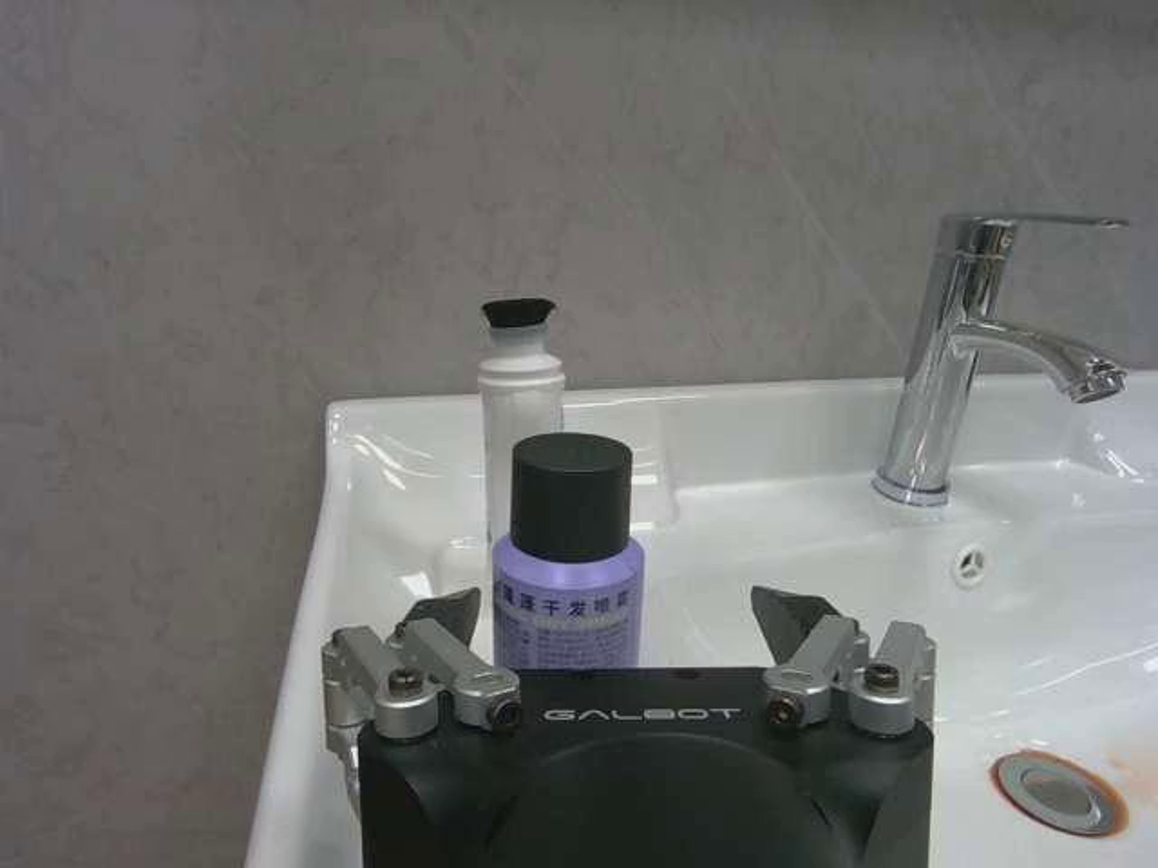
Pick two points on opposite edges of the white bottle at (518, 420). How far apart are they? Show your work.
Real size ≈ 3.5 cm
Edges: (484, 423), (562, 418)
Size in pixels = √((562 − 484)² + (423 − 418)²) = 78 px
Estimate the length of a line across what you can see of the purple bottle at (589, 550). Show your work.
Real size ≈ 4.2 cm
Edges: (494, 550), (641, 550)
Size in pixels = 641 − 494 = 147 px
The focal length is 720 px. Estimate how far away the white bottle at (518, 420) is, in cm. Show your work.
Distance from the camera = focal length × real size ÷ size in pixels = 720 × 3.5 ÷ 78 = 32.3 cm
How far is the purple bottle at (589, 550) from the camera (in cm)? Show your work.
Distance from the camera = focal length × real size ÷ size in pixels = 720 × 4.2 ÷ 147 = 20.6 cm
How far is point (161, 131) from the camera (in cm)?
38.4
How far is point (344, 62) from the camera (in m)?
0.396
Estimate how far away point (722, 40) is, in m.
0.447
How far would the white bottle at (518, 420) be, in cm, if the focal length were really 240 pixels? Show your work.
Distance from the camera = focal length × real size ÷ size in pixels = 240 × 3.5 ÷ 78 = 10.8 cm
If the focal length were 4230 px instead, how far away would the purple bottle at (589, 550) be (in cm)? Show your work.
Distance from the camera = focal length × real size ÷ size in pixels = 4230 × 4.2 ÷ 147 = 120.9 cm
